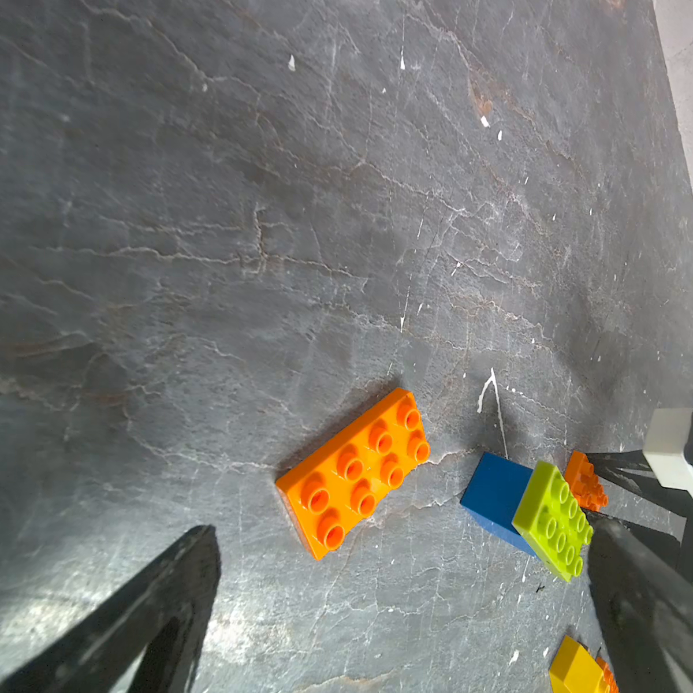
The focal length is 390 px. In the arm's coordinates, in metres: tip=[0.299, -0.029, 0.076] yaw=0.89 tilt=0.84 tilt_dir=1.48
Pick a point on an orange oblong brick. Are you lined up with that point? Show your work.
Orange oblong brick: pixel (353, 474)
Going straight down, the gripper lands at: (294, 480)
Error right in the image ≈ 0.022 m
Error up in the image ≈ -0.004 m
Image right, in the arm's axes = (cos(yaw), sin(yaw)) = (cos(0.89), sin(0.89)) = (0.629, 0.777)
Image up, in the arm's axes = (-sin(yaw), cos(yaw)) = (-0.777, 0.629)
Move = error right × image right + error up × image up = 0.022 × (0.629, 0.777) + (-0.004) × (-0.777, 0.629) = (0.017, 0.015) m
Target = tip + move = (0.299, -0.029) + (0.017, 0.015) = (0.316, -0.014) m
Distance to move = √(0.017² + 0.015²) = 0.023 m
Lined up (within 0.02 m)? 0.023 ≥ 0.02, so no
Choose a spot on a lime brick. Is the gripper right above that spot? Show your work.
Lime brick: pixel (552, 518)
Going straight down, the gripper lands at: (294, 480)
Error right in the image ≈ 0.111 m
Error up in the image ≈ -0.037 m
Image right, in the arm's axes = (cos(yaw), sin(yaw)) = (cos(0.89), sin(0.89)) = (0.629, 0.777)
Image up, in the arm's axes = (-sin(yaw), cos(yaw)) = (-0.777, 0.629)
Move = error right × image right + error up × image up = 0.111 × (0.629, 0.777) + (-0.037) × (-0.777, 0.629) = (0.099, 0.063) m
Target = tip + move = (0.299, -0.029) + (0.099, 0.063) = (0.398, 0.034) m
Distance to move = √(0.099² + 0.063²) = 0.117 m
Lined up (within 0.02 m)? 0.117 ≥ 0.02, so no
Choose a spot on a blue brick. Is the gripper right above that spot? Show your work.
Blue brick: pixel (495, 495)
Going straight down, the gripper lands at: (294, 480)
Error right in the image ≈ 0.111 m
Error up in the image ≈ -0.037 m
Image right, in the arm's axes = (cos(yaw), sin(yaw)) = (cos(0.89), sin(0.89)) = (0.629, 0.777)
Image up, in the arm's axes = (-sin(yaw), cos(yaw)) = (-0.777, 0.629)
Move = error right × image right + error up × image up = 0.111 × (0.629, 0.777) + (-0.037) × (-0.777, 0.629) = (0.099, 0.063) m
Target = tip + move = (0.299, -0.029) + (0.099, 0.063) = (0.398, 0.034) m
Distance to move = √(0.099² + 0.063²) = 0.117 m
Lined up (within 0.02 m)? 0.117 ≥ 0.02, so no
